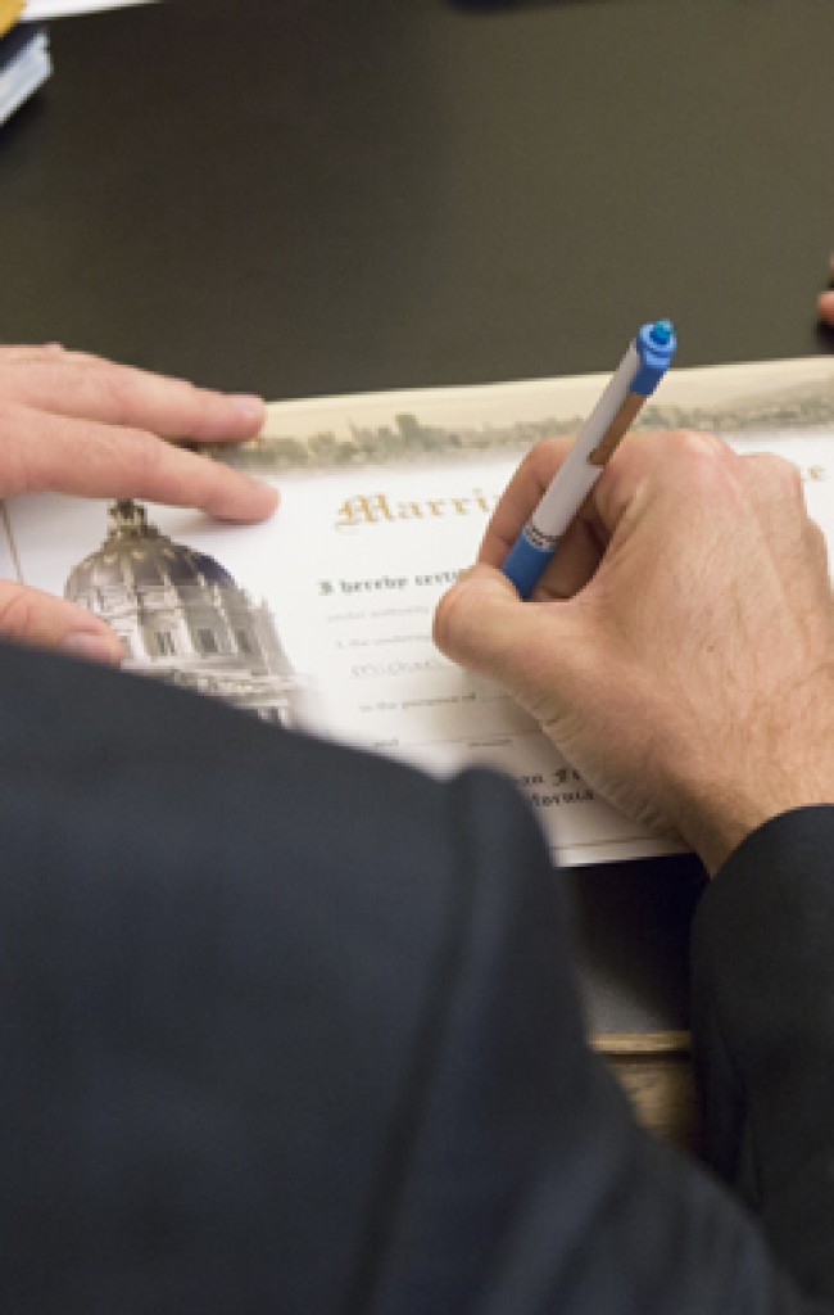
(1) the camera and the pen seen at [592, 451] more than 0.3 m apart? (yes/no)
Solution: Yes.
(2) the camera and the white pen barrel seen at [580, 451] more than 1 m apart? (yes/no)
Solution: No.
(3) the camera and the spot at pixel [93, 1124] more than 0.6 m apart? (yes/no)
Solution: No.
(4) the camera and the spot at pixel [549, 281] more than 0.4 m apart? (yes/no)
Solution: Yes.
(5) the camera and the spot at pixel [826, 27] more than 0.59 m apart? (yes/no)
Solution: Yes.
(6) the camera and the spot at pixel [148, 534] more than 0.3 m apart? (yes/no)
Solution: Yes.
